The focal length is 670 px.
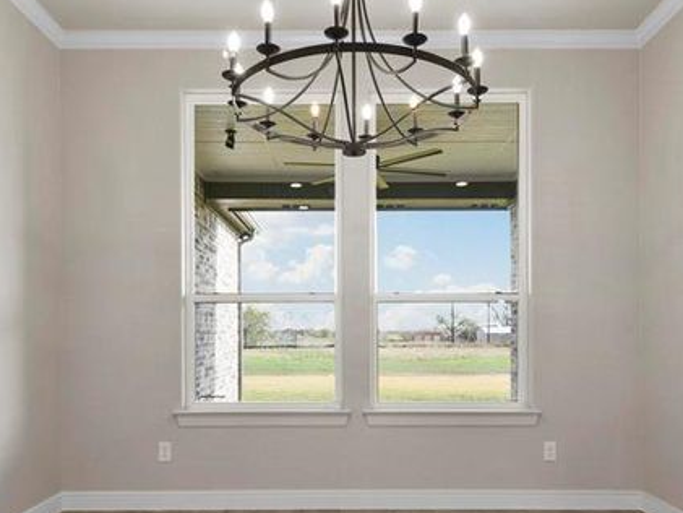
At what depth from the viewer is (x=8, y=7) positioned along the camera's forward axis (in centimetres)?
371

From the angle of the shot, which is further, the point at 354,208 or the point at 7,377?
the point at 354,208

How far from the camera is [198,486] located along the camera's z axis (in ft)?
13.2

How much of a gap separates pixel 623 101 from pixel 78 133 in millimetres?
3394

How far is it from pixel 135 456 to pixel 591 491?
2843 mm

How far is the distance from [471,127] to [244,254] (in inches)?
65.1

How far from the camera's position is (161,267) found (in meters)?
4.18

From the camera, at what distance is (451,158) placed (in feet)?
14.4

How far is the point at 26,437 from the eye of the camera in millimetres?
3637

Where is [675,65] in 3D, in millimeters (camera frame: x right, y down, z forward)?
(1858, -1038, 3885)

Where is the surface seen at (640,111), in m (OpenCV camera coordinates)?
(1.84, -0.87, 4.28)

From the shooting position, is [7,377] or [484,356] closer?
[7,377]

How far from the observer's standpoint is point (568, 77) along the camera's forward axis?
4.32 metres

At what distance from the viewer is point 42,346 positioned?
3.89 metres

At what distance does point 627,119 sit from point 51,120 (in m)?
3.52

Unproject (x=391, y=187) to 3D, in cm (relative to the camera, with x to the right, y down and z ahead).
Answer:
(32, -42, 435)

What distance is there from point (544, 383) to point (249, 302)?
1930 mm

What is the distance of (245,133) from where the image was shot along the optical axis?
4366 mm

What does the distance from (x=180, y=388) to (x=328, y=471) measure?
106 centimetres

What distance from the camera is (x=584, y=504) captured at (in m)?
4.01
